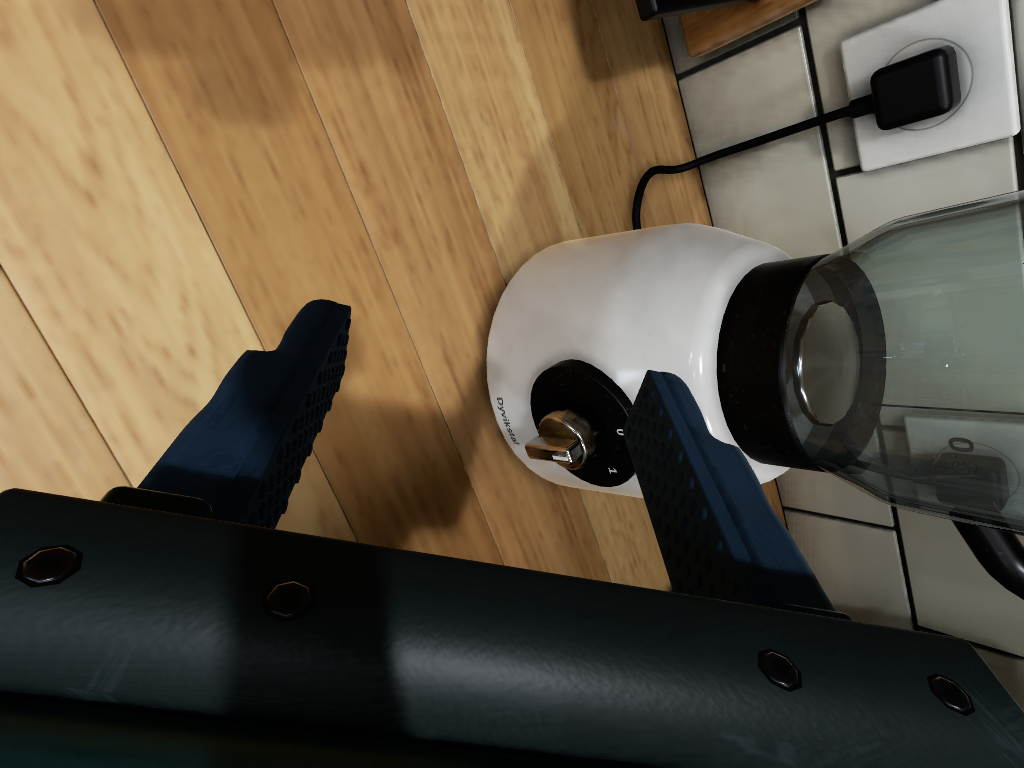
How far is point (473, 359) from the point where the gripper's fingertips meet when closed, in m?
0.224

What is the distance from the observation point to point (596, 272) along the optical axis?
319mm

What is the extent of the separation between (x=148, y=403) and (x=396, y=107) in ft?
0.670

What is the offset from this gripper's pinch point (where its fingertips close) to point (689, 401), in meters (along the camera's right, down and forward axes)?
(0.046, 0.007, -0.012)

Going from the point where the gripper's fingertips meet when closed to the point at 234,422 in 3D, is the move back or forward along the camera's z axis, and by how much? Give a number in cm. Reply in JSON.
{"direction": "back", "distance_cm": 5.8}

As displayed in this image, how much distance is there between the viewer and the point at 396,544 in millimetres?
347

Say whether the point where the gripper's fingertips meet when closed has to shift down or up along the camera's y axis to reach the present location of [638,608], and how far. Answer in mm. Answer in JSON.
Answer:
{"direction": "down", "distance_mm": 28}

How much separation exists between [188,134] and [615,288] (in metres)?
0.213

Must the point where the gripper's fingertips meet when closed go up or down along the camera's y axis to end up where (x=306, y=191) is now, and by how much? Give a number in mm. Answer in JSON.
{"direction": "up", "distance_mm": 96}

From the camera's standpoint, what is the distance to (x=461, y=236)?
368 millimetres

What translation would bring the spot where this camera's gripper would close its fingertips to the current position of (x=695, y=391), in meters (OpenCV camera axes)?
(0.088, 0.007, 0.124)

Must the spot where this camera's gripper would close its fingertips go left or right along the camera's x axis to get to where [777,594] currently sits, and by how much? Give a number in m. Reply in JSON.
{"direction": "right", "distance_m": 0.044}

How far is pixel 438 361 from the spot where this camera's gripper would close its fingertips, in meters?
0.212

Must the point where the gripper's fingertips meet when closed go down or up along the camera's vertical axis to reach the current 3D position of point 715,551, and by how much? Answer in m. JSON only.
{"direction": "down", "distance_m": 0.031}

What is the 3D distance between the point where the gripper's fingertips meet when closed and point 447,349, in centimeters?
21.5

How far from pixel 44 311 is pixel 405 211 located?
177mm

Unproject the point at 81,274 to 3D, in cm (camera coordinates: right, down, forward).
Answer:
(-18.2, -4.6, 25.5)

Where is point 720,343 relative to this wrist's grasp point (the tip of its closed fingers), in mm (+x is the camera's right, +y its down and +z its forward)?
(100, -15, 123)

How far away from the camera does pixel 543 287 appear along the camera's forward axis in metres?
0.345

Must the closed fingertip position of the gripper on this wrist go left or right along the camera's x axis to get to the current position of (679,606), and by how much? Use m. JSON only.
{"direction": "right", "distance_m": 0.023}
